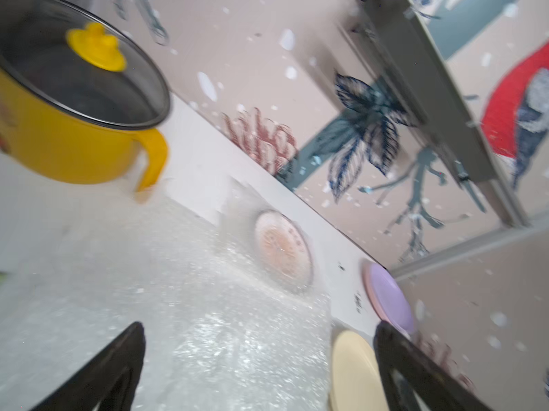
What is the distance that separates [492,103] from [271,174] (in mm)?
542

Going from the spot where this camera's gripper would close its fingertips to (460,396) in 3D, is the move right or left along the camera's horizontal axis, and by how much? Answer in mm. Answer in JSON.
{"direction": "right", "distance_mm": 55}

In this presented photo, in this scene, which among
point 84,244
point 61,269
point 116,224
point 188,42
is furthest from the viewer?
point 188,42

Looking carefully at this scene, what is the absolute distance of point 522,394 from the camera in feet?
1.979

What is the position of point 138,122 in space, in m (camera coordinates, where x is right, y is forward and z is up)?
(-0.145, 0.233, 0.083)

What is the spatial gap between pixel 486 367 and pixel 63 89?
3.357 ft

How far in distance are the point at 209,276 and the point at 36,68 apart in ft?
0.947

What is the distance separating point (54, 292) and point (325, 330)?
1.481 feet

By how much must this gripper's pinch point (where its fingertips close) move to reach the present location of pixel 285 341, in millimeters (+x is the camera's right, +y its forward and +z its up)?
(25, 301, -166)

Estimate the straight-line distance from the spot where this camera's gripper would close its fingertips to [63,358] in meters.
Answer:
0.229

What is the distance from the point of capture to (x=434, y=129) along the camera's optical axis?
1.431 feet

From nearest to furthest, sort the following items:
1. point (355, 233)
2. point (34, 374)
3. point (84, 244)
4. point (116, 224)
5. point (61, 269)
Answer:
point (34, 374) → point (61, 269) → point (84, 244) → point (116, 224) → point (355, 233)

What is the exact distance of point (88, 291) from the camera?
23.5 cm

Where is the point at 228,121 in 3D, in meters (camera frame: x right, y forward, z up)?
(-0.121, 0.591, 0.205)

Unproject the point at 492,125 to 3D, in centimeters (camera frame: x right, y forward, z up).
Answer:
(52.4, 59.3, 18.1)

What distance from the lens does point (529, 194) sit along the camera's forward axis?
0.717m

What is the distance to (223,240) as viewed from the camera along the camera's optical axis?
0.404m

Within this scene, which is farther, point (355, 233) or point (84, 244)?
point (355, 233)

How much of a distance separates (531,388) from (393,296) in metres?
0.317

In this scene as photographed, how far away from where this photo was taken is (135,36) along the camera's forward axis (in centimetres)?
46.5

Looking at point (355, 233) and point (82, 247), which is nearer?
point (82, 247)

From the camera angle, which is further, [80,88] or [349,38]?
[349,38]

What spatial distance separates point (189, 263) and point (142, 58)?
27.0 cm

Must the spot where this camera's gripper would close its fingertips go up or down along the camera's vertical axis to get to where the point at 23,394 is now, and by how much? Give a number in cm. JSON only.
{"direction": "down", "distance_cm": 9.5}

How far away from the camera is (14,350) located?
181 millimetres

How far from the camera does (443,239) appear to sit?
865mm

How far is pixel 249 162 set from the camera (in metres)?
0.597
